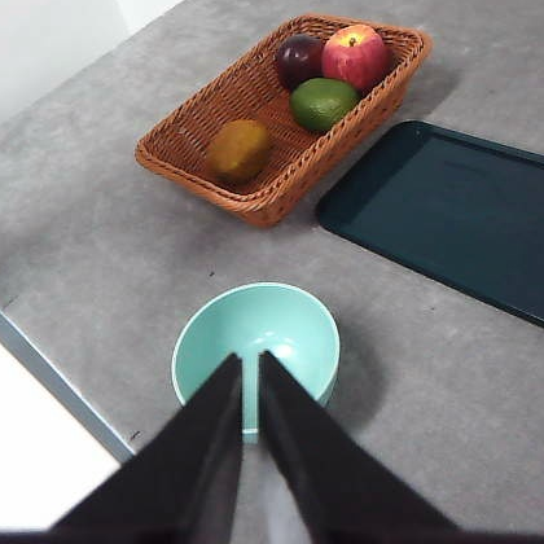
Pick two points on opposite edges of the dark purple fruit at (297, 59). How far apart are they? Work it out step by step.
True span ≈ 5.5 cm
Opposite edges: (278, 69), (323, 47)
Span in pixels = √((323 − 278)² + (69 − 47)²) = 50 px
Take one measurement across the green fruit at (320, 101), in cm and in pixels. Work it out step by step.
True span ≈ 6.2 cm
Opposite edges: (297, 122), (344, 81)
Span in pixels = √((344 − 297)² + (122 − 81)²) = 62 px
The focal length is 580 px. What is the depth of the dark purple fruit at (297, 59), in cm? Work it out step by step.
Distance from the camera = focal length × true span / span in pixels = 580 × 5.5 / 50 = 63.8 cm
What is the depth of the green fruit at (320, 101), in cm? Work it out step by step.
Distance from the camera = focal length × true span / span in pixels = 580 × 6.2 / 62 = 58.0 cm
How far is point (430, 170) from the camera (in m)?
0.55
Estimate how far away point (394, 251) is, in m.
0.50
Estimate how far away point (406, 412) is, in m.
0.41
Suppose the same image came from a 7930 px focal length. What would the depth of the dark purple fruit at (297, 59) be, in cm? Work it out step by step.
Distance from the camera = focal length × true span / span in pixels = 7930 × 5.5 / 50 = 872.3 cm
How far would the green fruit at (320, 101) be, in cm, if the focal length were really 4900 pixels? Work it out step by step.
Distance from the camera = focal length × true span / span in pixels = 4900 × 6.2 / 62 = 490.0 cm
